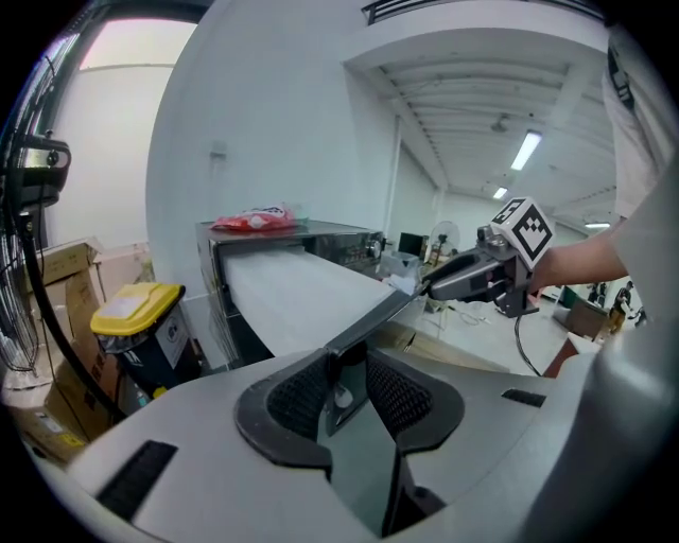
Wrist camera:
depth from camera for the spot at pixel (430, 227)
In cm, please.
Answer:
496.8
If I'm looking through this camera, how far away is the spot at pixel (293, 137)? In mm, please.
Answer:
898
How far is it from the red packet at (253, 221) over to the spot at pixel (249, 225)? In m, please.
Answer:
0.013
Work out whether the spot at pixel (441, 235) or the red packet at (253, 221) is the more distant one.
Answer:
spot at pixel (441, 235)
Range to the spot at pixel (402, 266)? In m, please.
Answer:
1.753
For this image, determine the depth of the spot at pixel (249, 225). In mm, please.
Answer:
321
